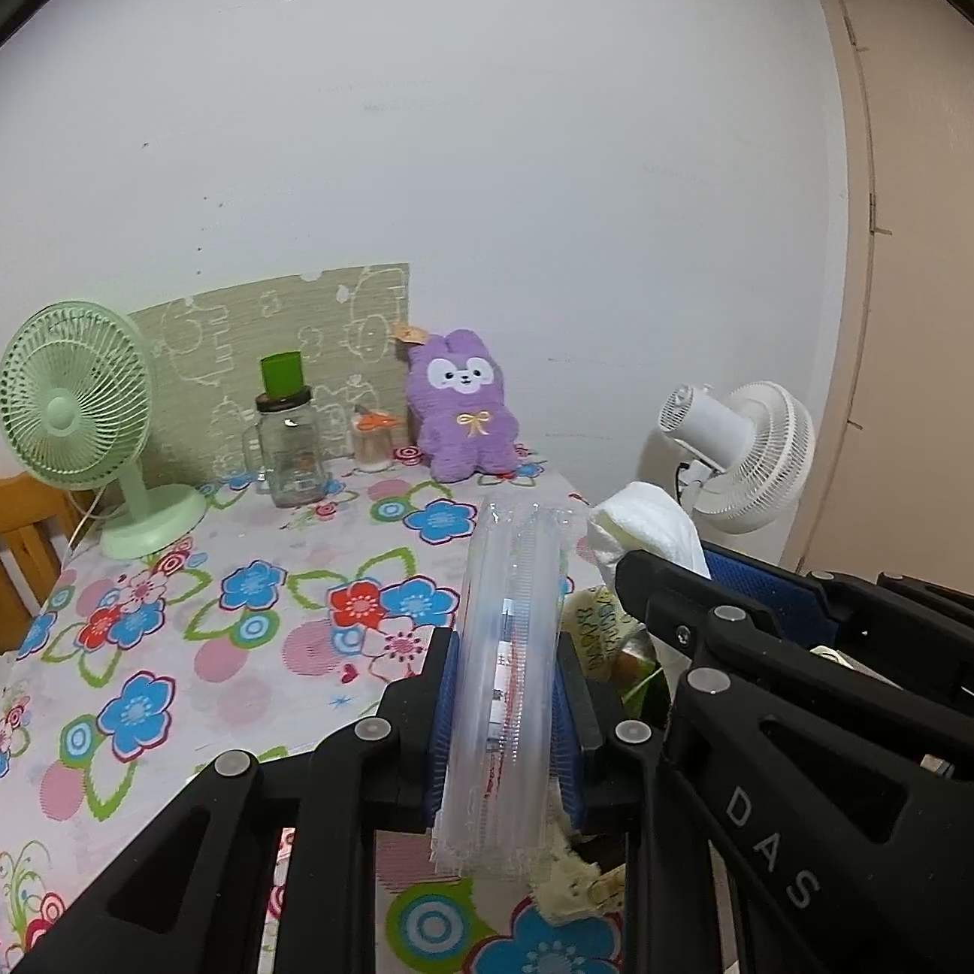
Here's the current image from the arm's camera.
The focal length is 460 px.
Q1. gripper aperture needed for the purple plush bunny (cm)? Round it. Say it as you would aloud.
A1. twelve centimetres

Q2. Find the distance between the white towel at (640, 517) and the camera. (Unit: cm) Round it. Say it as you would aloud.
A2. twelve centimetres

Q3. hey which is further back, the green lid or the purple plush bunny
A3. the purple plush bunny

